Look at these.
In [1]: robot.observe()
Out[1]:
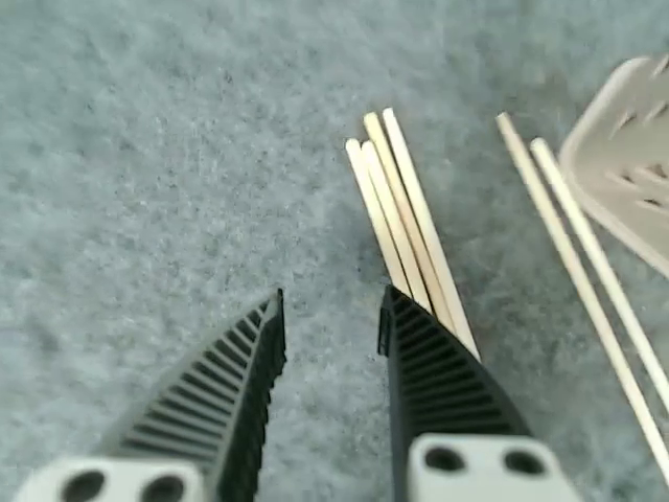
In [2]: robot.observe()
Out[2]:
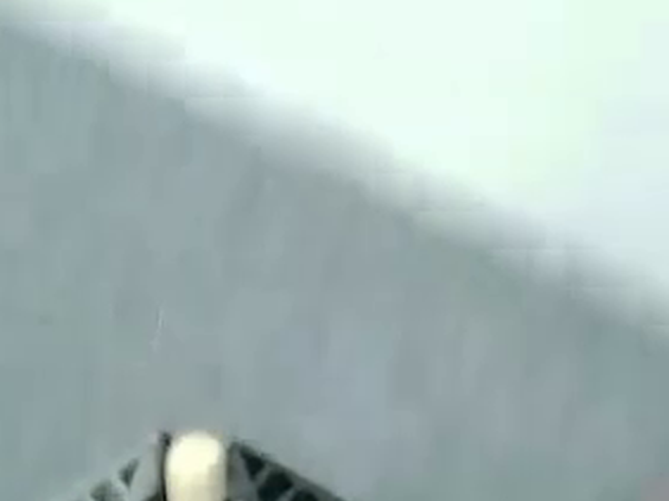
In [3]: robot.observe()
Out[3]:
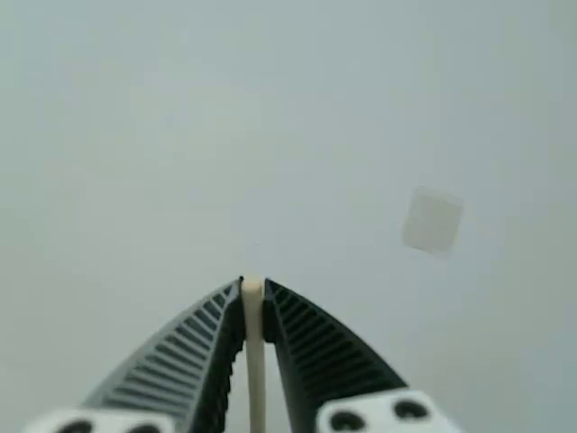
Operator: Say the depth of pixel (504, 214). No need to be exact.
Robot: about 38 cm
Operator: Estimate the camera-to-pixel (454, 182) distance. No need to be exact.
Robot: about 37 cm
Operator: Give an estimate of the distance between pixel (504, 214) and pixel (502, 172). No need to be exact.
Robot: about 4 cm
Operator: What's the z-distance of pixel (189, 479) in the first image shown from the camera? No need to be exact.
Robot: about 7 cm
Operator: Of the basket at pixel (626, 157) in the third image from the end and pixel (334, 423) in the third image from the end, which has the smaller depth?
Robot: the basket at pixel (626, 157) in the third image from the end
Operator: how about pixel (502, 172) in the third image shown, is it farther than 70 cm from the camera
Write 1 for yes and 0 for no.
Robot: 0
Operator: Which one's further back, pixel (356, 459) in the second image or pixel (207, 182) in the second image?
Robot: pixel (207, 182) in the second image
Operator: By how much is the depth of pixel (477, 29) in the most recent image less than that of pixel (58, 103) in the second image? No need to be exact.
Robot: 8 cm
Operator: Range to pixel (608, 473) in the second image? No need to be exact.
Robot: about 40 cm
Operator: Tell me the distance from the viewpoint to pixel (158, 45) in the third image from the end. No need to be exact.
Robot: about 18 cm
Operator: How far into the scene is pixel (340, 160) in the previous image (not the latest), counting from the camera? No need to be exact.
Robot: about 46 cm
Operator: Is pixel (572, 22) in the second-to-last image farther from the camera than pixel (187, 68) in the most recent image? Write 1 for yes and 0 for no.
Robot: 1
